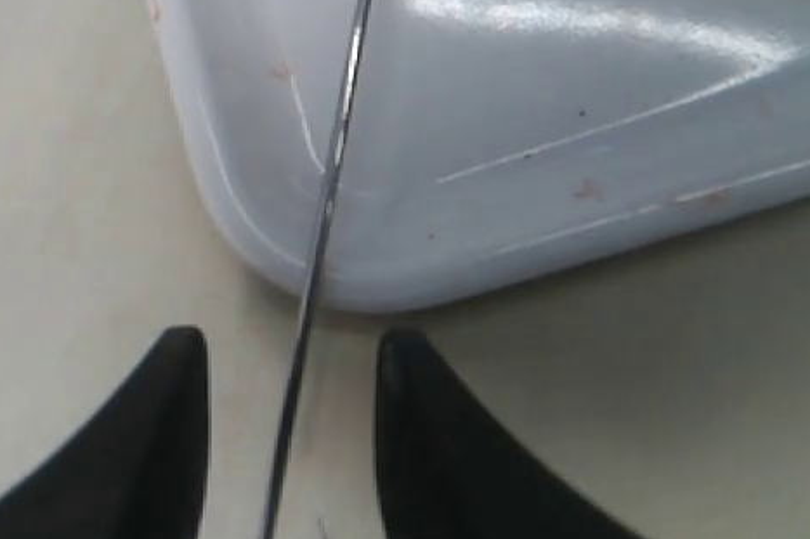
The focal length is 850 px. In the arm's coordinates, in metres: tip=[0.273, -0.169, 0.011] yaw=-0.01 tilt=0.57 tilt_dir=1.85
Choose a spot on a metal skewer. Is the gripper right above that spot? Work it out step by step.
Metal skewer: at (332, 174)
Where the gripper would land: (320, 376)
Gap right in the picture ~ 0.003 m
Gap up in the picture ~ 0.034 m
Picture right, in the arm's axes = (cos(yaw), sin(yaw)) = (cos(-0.01), sin(-0.01)) = (1.000, -0.010)
Picture up, in the arm's axes = (-sin(yaw), cos(yaw)) = (0.010, 1.000)
Move = gap right * picture right + gap up * picture up = 0.003 * (1.000, -0.010) + 0.034 * (0.010, 1.000) = (0.003, 0.034) m
Goal = tip + move = (0.273, -0.169) + (0.003, 0.034) = (0.276, -0.135) m
Distance to move = sqrt(0.003**2 + 0.034**2) = 0.034 m
Lined up (within 0.02 m)? 0.034 >= 0.02, so no
